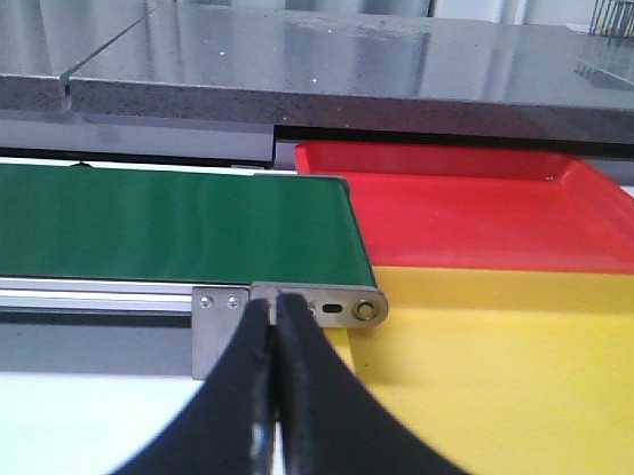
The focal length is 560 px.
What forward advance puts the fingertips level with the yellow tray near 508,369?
20.5 cm

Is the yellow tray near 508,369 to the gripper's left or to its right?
Right

